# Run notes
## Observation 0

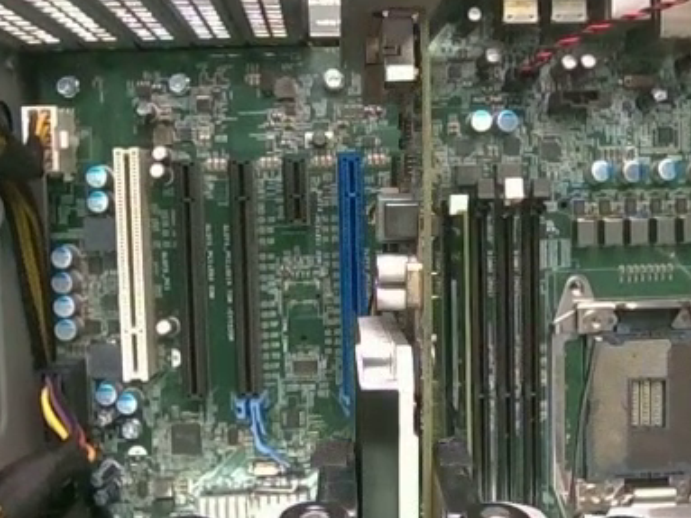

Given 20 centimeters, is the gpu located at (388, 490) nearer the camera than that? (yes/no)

Yes.

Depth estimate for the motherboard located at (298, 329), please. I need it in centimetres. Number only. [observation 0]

27.5

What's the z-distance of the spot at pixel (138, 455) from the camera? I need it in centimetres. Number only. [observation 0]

27.6

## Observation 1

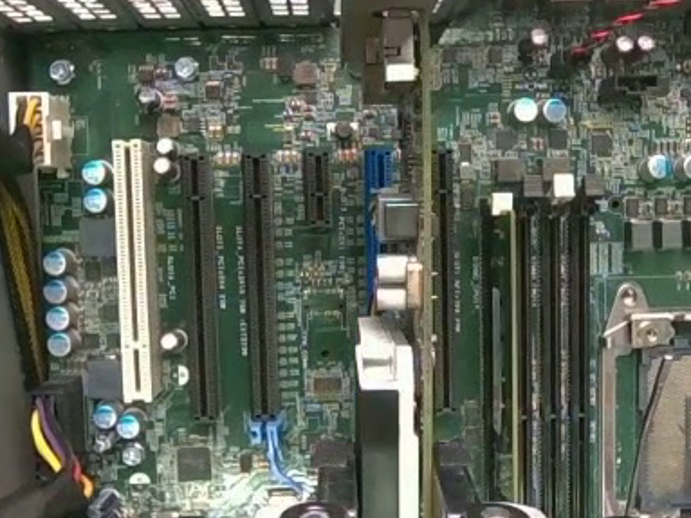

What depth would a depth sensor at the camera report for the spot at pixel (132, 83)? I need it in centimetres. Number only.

23.9

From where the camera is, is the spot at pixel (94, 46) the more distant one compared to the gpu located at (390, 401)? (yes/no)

Yes.

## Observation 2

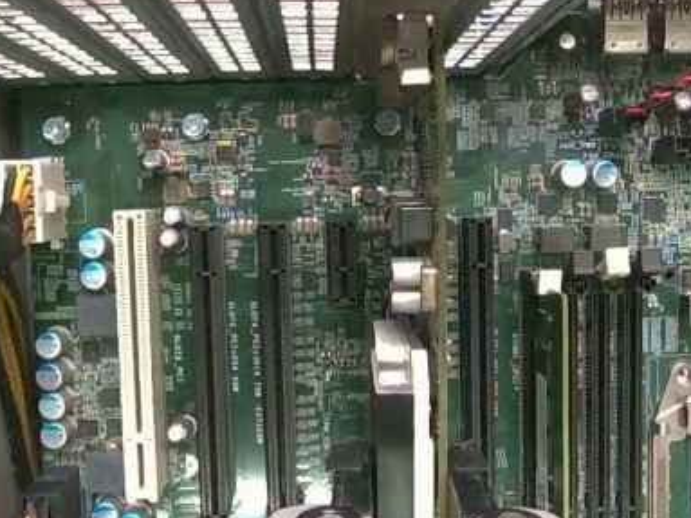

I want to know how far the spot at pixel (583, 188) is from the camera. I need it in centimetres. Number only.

22.0

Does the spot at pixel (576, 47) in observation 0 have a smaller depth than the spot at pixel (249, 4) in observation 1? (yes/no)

No.

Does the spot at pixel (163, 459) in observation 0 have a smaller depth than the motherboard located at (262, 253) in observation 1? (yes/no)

No.

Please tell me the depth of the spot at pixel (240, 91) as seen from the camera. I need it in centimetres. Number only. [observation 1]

24.0

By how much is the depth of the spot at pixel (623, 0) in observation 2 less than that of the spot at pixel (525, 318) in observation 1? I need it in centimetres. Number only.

4.5

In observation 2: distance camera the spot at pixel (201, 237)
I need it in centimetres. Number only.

21.3

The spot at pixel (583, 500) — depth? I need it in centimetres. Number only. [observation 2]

22.4

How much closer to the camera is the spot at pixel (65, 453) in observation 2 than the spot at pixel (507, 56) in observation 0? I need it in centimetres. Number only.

5.1

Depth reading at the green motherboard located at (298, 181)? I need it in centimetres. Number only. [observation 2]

21.7

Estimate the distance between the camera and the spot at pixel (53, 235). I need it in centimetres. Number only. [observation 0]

27.0

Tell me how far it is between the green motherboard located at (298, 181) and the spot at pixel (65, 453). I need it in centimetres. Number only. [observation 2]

11.0

